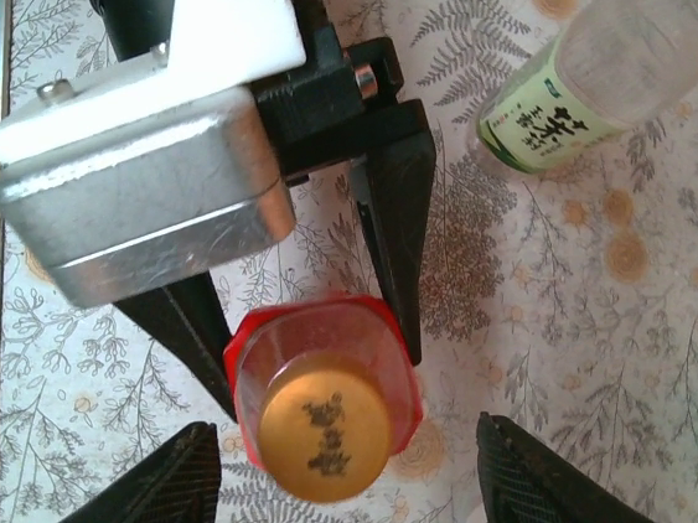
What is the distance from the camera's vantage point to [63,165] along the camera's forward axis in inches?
2.65

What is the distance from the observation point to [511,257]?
359 mm

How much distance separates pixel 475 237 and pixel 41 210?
1.040ft

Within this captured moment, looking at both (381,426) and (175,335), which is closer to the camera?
(381,426)

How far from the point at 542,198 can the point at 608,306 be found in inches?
3.83

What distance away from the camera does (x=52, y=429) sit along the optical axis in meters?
0.28

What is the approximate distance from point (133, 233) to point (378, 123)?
0.08 m

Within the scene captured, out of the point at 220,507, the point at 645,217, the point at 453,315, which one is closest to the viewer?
the point at 220,507

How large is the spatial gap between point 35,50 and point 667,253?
1.571 feet

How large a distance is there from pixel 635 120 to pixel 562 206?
131 mm

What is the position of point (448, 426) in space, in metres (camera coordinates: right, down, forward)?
(0.069, 0.116, 0.335)

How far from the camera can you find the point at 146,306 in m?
0.14

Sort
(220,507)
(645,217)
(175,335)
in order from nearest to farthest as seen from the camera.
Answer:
1. (175,335)
2. (220,507)
3. (645,217)

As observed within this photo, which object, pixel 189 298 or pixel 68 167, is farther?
pixel 189 298

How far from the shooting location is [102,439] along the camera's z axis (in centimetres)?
29.0

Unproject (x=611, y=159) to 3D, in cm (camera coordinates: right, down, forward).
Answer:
(20.7, -8.0, 38.5)

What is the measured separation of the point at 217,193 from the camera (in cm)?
7.2

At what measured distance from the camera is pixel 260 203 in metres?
0.07

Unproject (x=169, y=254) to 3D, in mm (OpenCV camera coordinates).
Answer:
(-28, -1, 76)

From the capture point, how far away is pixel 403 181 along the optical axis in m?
0.14

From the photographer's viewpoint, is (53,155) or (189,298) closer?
(53,155)

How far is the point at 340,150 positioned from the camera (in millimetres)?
132

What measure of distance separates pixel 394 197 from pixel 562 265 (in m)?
0.27
